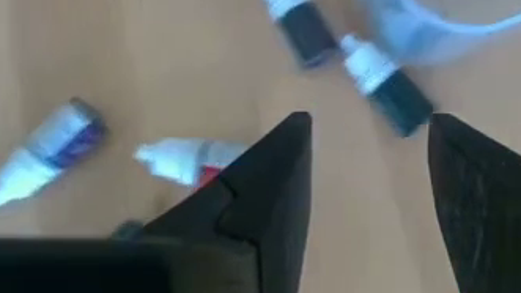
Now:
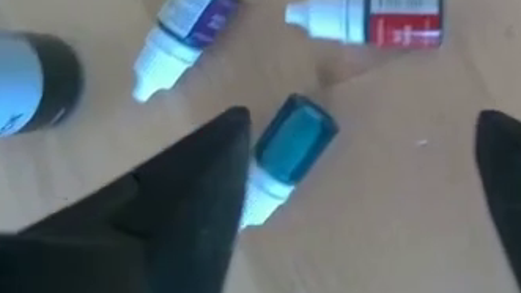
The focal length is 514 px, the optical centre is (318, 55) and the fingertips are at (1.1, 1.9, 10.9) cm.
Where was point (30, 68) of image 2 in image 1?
out of view
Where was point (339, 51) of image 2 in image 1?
[172, 188]
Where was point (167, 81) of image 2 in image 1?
[22, 192]
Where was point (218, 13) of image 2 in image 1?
[81, 142]
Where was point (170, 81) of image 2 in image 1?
[25, 192]
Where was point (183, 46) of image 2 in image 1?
[43, 165]
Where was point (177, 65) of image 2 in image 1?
[34, 180]
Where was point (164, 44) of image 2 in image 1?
[26, 162]
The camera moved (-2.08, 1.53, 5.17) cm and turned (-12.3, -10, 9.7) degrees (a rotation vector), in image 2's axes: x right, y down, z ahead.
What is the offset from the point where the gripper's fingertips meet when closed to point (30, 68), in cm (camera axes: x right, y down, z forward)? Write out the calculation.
Same point in image 1: out of view, so can't triangulate
Depth ≈ 15.6 cm
Right of the camera = (x - centre x) × depth / focal length = (30 - 318) × 15.6 / 514 = -8.7 cm
Down from the camera = (y - centre y) × depth / focal length = (68 - 55) × 15.6 / 514 = 0.4 cm
Offset = (right, down, depth) - fingertips = (-8.7, 0.4, 15.6) - (1.1, 1.9, 10.9) = (-9.8, -1.5, 4.7) cm
Between the fingers? no
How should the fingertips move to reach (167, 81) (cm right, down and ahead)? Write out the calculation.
Same point in image 1: (22, 192)
Lens distortion: small, but the point shifts too little to triangulate reliably
Depth ≈ 16.6 cm
Right of the camera = (x - centre x) × depth / focal length = (167 - 318) × 16.6 / 514 = -4.9 cm
Down from the camera = (y - centre y) × depth / focal length = (81 - 55) × 16.6 / 514 = 0.8 cm
Offset = (right, down, depth) - fingertips = (-4.9, 0.8, 16.6) - (1.1, 1.9, 10.9) = (-6.0, -1.1, 5.7) cm
Between the fingers? no
